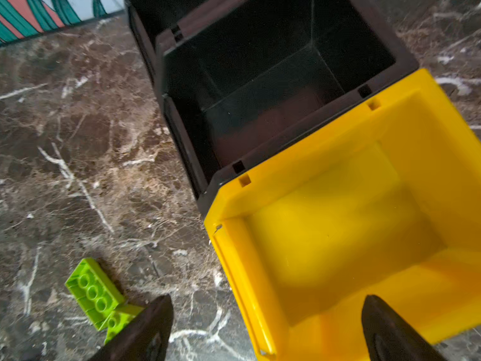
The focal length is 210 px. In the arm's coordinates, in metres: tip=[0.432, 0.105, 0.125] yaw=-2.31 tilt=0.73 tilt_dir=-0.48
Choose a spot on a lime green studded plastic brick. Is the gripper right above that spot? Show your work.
Lime green studded plastic brick: at (88, 284)
Going straight down, the gripper lands at: (289, 271)
Error right in the image ≈ -0.209 m
Error up in the image ≈ -0.016 m
Image right, in the arm's axes = (cos(yaw), sin(yaw)) = (cos(-2.31), sin(-2.31)) = (-0.674, -0.739)
Image up, in the arm's axes = (-sin(yaw), cos(yaw)) = (0.739, -0.674)
Move = error right × image right + error up × image up = -0.209 × (-0.674, -0.739) + (-0.016) × (0.739, -0.674) = (0.129, 0.165) m
Goal = tip + move = (0.432, 0.105) + (0.129, 0.165) = (0.561, 0.270) m
Length of the move = √(0.129² + 0.165²) = 0.209 m
Lined up (within 0.02 m)? 0.209 ≥ 0.02, so no
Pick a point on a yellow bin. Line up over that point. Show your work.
Yellow bin: at (385, 208)
Going straight down, the gripper lands at: (289, 271)
Error right in the image ≈ 0.087 m
Error up in the image ≈ 0.051 m
Image right, in the arm's axes = (cos(yaw), sin(yaw)) = (cos(-2.31), sin(-2.31)) = (-0.674, -0.739)
Image up, in the arm's axes = (-sin(yaw), cos(yaw)) = (0.739, -0.674)
Move = error right × image right + error up × image up = 0.087 × (-0.674, -0.739) + 0.051 × (0.739, -0.674) = (-0.021, -0.099) m
Goal = tip + move = (0.432, 0.105) + (-0.021, -0.099) = (0.411, 0.006) m
Length of the move = √((-0.021)² + (-0.099)²) = 0.101 m
Lined up before the move (within 0.02 m)? 0.101 ≥ 0.02, so no
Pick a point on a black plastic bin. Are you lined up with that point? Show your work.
Black plastic bin: at (262, 61)
Going straight down, the gripper lands at: (289, 271)
Error right in the image ≈ -0.018 m
Error up in the image ≈ 0.187 m
Image right, in the arm's axes = (cos(yaw), sin(yaw)) = (cos(-2.31), sin(-2.31)) = (-0.674, -0.739)
Image up, in the arm's axes = (-sin(yaw), cos(yaw)) = (0.739, -0.674)
Move = error right × image right + error up × image up = -0.018 × (-0.674, -0.739) + 0.187 × (0.739, -0.674) = (0.150, -0.113) m
Goal = tip + move = (0.432, 0.105) + (0.150, -0.113) = (0.582, -0.008) m
Length of the move = √(0.150² + (-0.113)²) = 0.188 m
Lined up (within 0.02 m)? 0.188 ≥ 0.02, so no
